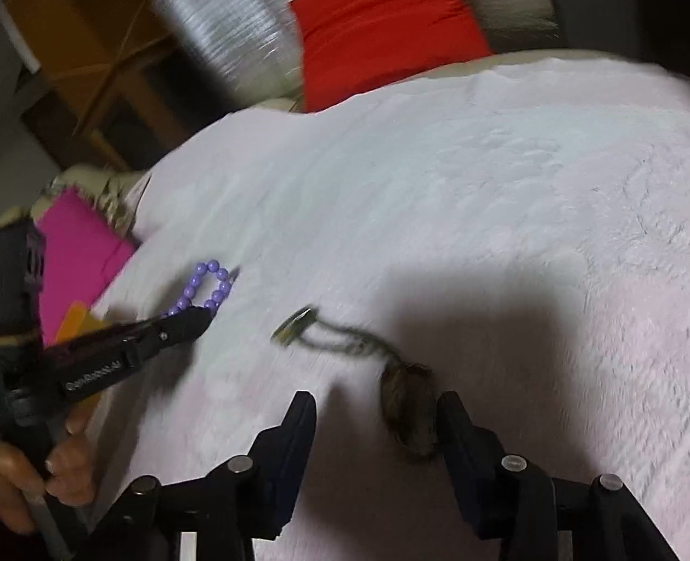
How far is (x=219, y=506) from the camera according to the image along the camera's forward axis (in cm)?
5.8

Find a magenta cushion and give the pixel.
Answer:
(75, 259)

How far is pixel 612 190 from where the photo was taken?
0.434ft

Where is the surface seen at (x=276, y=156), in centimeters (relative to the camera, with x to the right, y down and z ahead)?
(-9.4, -16.8, 42.7)

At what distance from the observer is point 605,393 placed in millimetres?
85

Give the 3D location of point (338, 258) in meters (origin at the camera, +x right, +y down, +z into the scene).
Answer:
(-0.004, -0.013, 0.200)

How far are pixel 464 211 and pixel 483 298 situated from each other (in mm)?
60

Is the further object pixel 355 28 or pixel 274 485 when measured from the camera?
pixel 355 28

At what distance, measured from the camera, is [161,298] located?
31.5 centimetres

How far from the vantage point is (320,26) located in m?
0.620

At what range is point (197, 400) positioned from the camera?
0.598ft

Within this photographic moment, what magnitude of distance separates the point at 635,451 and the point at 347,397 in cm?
11.7

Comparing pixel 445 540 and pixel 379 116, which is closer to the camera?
pixel 445 540

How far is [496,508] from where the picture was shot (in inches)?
2.22

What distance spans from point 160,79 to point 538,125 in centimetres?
110.0

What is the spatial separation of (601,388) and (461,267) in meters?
0.085

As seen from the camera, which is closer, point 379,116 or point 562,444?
point 562,444

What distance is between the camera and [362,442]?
12.2 cm

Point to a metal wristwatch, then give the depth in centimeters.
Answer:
(407, 408), 12.0 centimeters
